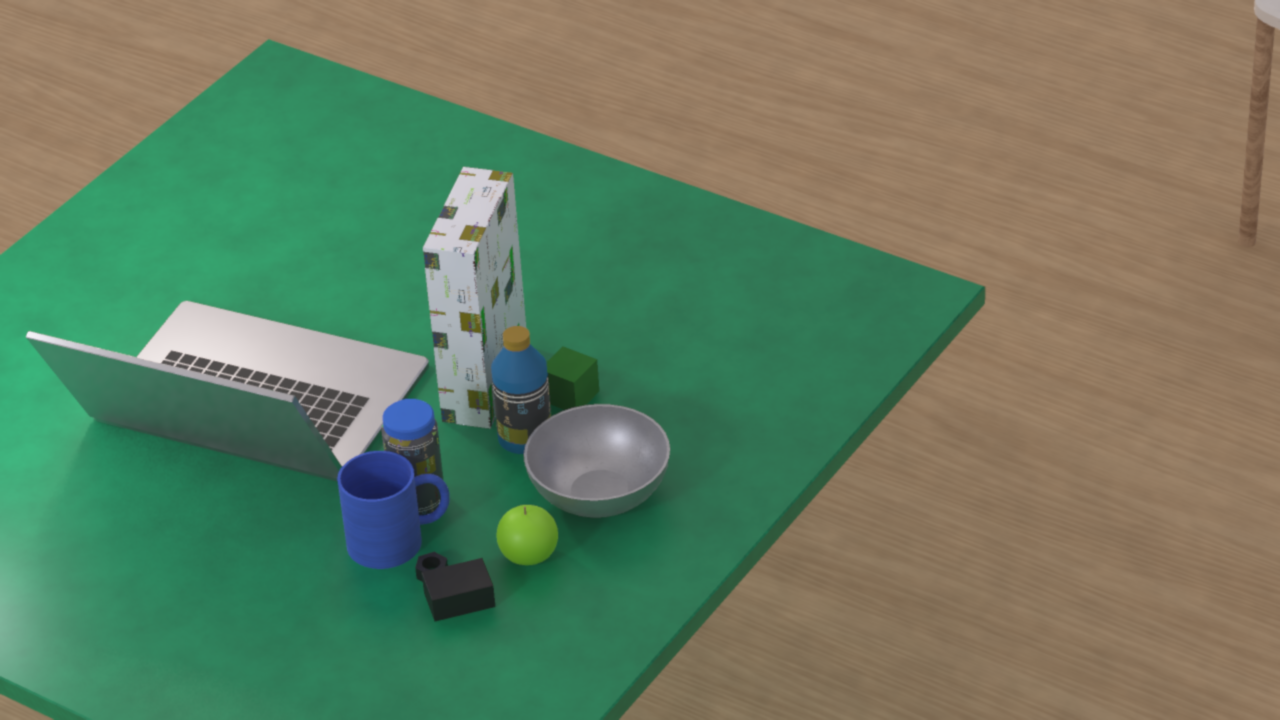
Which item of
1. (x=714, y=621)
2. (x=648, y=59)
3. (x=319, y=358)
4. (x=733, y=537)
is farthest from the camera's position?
(x=648, y=59)

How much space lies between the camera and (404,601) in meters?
3.659

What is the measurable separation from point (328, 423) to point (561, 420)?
28.1 centimetres

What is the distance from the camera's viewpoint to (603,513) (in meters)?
3.706

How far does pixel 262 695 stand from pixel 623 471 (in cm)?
50.7

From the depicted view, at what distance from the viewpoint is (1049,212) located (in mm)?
5459

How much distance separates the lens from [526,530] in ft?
11.989

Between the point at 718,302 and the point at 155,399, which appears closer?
the point at 155,399

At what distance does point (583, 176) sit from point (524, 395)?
0.540m

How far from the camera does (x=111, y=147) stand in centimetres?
572.0

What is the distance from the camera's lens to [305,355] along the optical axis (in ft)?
13.045

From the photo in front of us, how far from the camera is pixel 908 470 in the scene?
196.36 inches

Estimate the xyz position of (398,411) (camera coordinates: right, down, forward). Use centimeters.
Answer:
(-26.6, 5.7, 370.7)

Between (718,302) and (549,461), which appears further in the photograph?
(718,302)

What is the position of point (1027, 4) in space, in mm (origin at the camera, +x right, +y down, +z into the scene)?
(684, -627, 5928)

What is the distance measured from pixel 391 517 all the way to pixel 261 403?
7.44 inches

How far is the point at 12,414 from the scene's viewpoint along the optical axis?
393.5 centimetres
